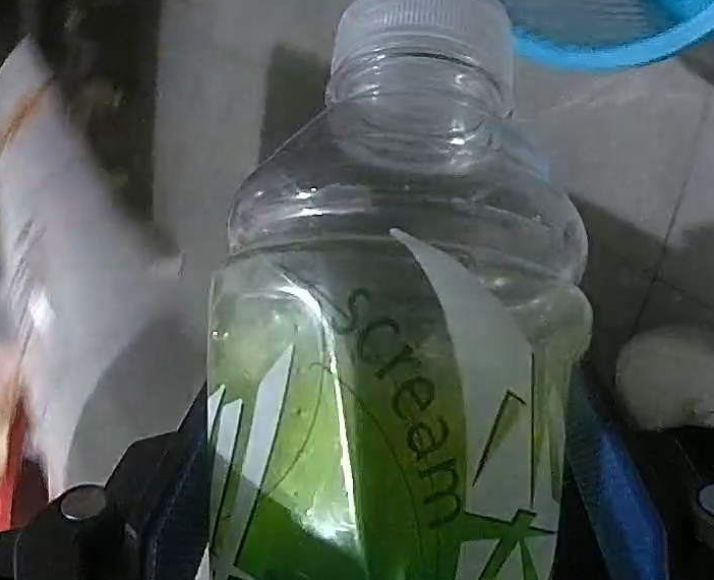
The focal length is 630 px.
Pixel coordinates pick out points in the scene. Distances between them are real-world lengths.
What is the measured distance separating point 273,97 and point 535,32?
0.753 meters

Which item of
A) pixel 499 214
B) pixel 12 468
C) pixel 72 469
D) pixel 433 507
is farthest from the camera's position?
pixel 12 468

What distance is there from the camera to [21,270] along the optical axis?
0.330m

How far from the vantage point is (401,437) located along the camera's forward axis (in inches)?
3.11

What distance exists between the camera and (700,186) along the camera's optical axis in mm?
439

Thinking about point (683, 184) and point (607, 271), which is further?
point (607, 271)

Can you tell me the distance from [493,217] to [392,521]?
0.049 m

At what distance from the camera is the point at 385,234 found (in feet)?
0.293

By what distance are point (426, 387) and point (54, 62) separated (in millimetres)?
1598

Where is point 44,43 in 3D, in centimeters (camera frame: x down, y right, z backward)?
(-58.3, -78.1, -131.5)

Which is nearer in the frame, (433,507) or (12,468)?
(433,507)

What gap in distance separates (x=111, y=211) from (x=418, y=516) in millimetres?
332

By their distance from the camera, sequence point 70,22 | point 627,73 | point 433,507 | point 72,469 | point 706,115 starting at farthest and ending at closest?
point 70,22 > point 627,73 > point 706,115 > point 72,469 > point 433,507

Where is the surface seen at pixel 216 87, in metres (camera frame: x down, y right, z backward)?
(-0.401, -0.287, -1.188)

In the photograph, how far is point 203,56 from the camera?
122.2 cm

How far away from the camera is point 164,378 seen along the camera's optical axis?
24.7 cm

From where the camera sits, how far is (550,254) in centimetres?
10.1

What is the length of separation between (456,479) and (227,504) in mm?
34

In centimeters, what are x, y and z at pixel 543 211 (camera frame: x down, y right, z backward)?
(-1.3, 3.2, -10.4)

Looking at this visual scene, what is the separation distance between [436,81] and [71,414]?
0.205 meters

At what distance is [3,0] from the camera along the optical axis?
1192 millimetres

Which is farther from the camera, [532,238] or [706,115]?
[706,115]

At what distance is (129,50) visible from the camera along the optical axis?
4.855 feet
